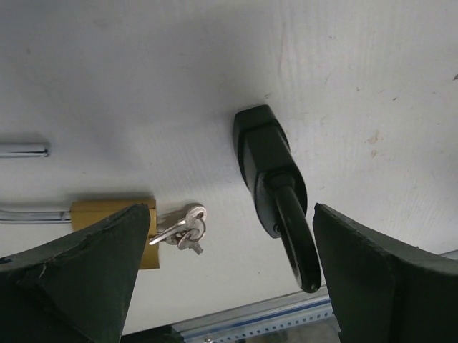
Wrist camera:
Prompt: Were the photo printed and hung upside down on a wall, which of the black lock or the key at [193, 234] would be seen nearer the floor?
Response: the black lock

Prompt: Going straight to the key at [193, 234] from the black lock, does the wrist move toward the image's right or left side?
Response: left

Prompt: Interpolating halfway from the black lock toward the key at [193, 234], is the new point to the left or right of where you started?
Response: left

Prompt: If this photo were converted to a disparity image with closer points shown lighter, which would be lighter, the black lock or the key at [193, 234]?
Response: the black lock

